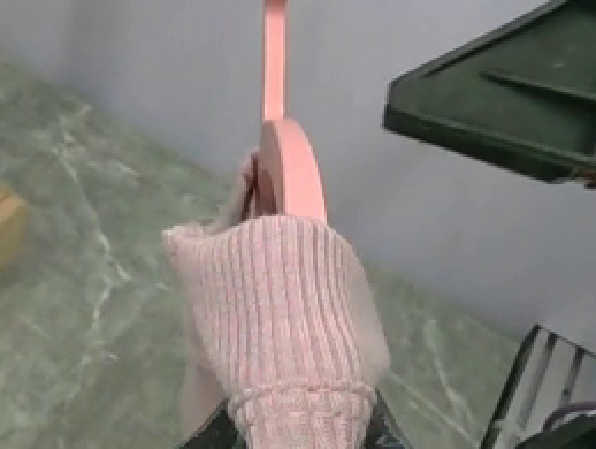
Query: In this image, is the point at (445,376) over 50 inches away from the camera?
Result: no
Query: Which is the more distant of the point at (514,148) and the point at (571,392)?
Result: the point at (571,392)
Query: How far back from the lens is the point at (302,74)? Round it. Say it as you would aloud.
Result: thirty-three inches
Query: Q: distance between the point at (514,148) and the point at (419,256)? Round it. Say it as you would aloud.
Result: twenty-two inches
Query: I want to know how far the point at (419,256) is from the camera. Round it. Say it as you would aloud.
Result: thirty-five inches
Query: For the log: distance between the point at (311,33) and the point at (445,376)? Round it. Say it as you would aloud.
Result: thirteen inches
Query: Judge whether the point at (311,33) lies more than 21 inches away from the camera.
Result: yes
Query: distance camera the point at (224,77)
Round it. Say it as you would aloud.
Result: thirty-five inches
